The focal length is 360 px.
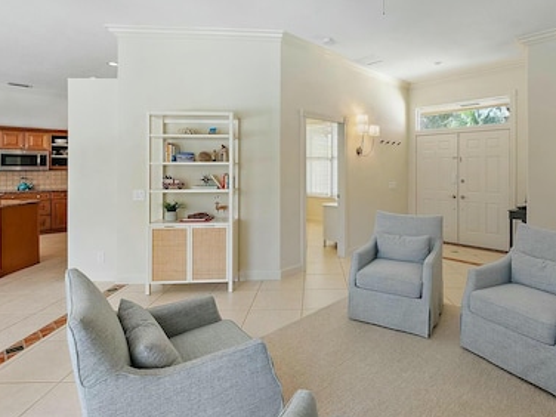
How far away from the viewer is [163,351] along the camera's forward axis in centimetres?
160

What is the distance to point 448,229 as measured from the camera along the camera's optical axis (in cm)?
615

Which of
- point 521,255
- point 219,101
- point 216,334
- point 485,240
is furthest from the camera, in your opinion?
point 485,240

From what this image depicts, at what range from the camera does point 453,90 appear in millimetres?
5755

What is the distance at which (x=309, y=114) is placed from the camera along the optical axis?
4650 millimetres

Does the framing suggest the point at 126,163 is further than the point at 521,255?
Yes

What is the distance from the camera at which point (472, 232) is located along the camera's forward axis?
19.1 feet

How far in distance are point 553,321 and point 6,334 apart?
4046 mm

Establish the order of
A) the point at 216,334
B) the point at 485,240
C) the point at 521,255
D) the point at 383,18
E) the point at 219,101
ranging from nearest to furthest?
1. the point at 216,334
2. the point at 521,255
3. the point at 383,18
4. the point at 219,101
5. the point at 485,240

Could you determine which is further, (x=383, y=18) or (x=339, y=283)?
(x=339, y=283)

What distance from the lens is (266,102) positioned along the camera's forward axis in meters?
4.26

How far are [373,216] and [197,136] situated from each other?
126 inches

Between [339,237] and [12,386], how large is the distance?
403cm

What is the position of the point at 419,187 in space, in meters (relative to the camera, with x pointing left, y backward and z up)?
(-2.69, -6.43, 0.42)

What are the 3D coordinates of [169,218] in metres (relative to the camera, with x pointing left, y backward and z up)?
(1.22, -4.33, -0.08)

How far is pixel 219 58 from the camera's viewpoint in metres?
4.19

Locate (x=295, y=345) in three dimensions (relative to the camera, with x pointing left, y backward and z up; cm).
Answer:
(-16, -286, -103)

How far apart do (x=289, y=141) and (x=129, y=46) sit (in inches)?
84.0

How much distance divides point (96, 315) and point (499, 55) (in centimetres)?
562

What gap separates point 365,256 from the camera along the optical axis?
10.7 feet

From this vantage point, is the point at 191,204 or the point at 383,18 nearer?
the point at 383,18

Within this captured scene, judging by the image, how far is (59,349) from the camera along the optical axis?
3.02 m

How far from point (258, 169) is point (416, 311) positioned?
2.42 metres
